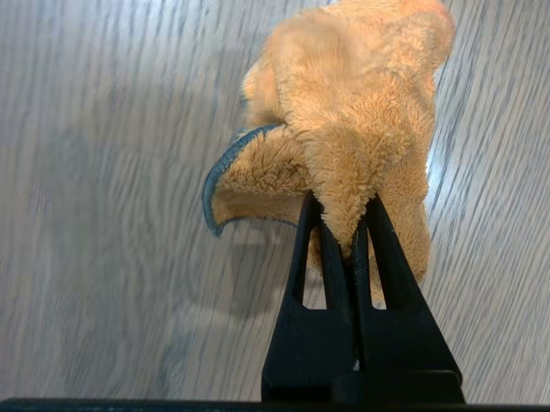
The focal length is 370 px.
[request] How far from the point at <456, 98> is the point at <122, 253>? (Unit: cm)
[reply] 28.4 centimetres
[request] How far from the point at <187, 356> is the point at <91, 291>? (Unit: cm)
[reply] 9.5 centimetres
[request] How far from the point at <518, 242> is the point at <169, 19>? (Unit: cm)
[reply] 31.4 centimetres
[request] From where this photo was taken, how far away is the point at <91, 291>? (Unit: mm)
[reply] 313 millimetres
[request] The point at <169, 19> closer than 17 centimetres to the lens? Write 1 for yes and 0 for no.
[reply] 0
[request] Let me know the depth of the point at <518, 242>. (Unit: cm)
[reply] 27.3 centimetres
